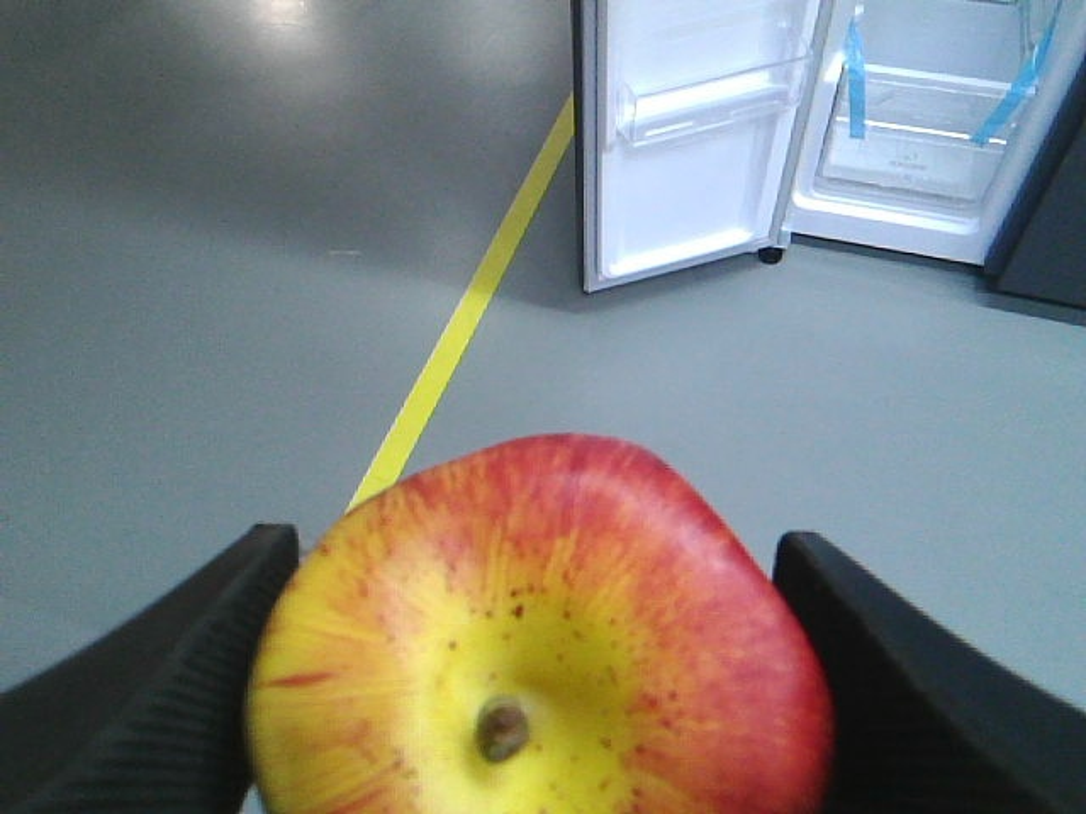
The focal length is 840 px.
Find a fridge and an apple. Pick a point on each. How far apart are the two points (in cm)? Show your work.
Fridge: pixel (744, 126), depth ~ 133.5 cm
Apple: pixel (533, 631), depth ~ 10.0 cm
Offset across the image ~ 54.2 cm
Depth offset = 133.5 - 10.0 = 123.5 cm
Distance = sqrt(offset across the image**2 + depth offset**2) = sqrt(54.2**2 + 123.5**2) = 134.9 cm
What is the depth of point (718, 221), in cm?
149.7
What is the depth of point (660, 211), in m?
1.43
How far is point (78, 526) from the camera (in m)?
1.35
